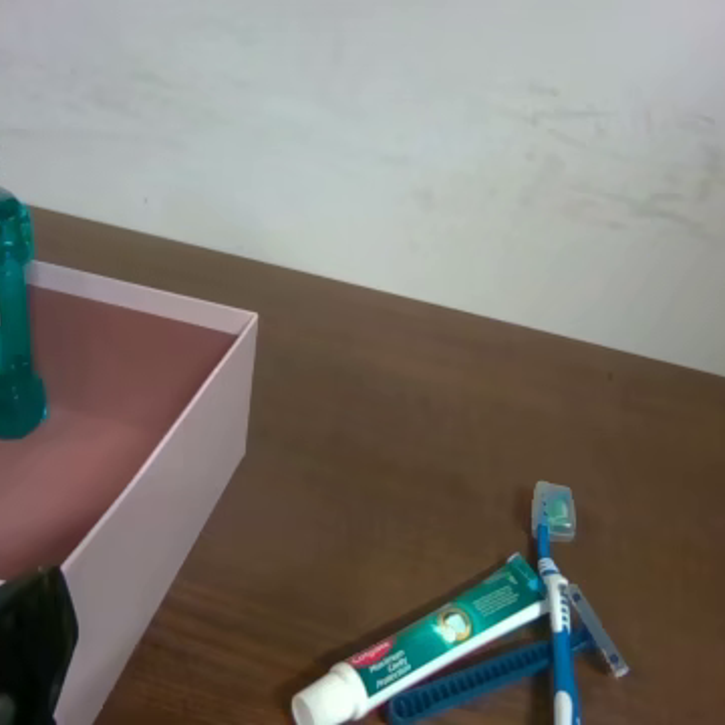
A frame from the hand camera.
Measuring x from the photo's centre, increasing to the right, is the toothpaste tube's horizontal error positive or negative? Positive.
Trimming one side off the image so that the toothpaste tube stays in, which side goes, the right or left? Left.
